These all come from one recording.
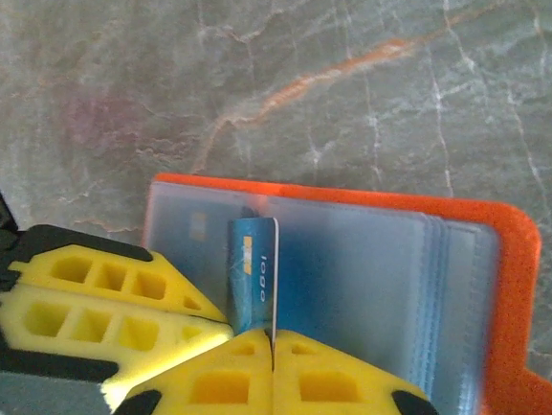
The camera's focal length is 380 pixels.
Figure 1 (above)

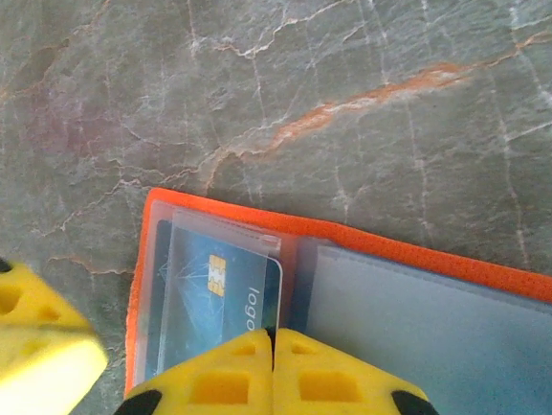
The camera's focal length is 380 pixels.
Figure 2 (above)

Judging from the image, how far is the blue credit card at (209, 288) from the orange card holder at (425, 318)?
61mm.
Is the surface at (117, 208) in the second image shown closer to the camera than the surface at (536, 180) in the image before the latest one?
Nope.
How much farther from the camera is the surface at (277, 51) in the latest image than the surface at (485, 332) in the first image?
26mm.
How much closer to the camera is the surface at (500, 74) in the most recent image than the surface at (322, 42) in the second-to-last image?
41mm.
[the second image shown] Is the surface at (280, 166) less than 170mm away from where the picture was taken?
Yep.
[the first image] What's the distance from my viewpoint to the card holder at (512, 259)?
87mm.
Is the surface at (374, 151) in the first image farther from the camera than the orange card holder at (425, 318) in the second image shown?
Yep.
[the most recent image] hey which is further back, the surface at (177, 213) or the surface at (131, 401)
The surface at (177, 213).
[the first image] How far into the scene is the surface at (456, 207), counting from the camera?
96mm.
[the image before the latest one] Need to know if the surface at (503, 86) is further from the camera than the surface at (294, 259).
Nope.
